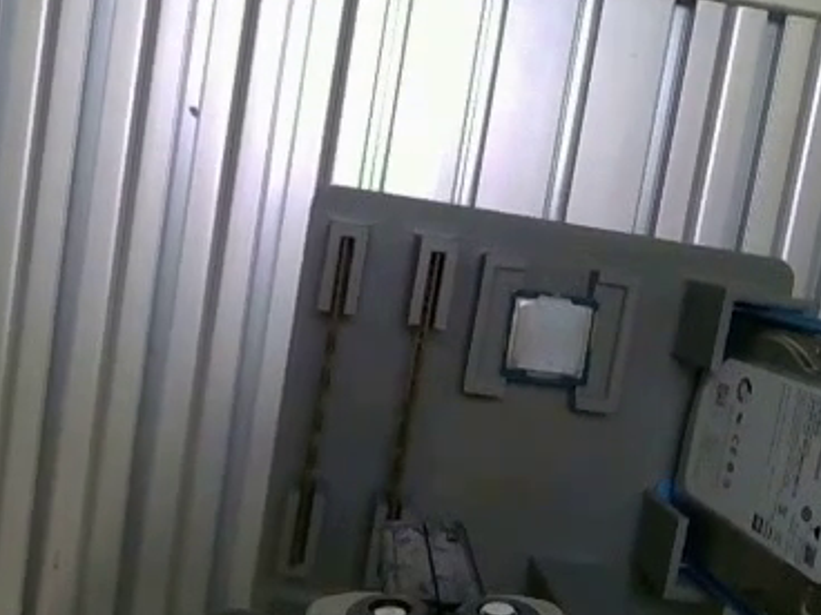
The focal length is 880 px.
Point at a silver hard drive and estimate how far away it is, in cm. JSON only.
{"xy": [804, 484], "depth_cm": 28.6}
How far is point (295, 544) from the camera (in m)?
0.360
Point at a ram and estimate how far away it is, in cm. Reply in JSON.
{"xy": [407, 408], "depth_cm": 36.6}
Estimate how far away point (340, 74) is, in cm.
36.4
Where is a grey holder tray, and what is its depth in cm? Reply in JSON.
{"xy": [581, 264], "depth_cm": 36.4}
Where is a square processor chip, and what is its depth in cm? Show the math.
Position in the image: (547, 337)
Opposite edges: (543, 383), (556, 297)
Apparent span = √((556 - 543)² + (383 - 297)²) = 87 px
Physical span ≈ 3.6 cm
Distance from the camera = focal length × physical span / apparent span = 880 × 3.6 / 87 = 36.4 cm
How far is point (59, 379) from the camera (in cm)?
37.5
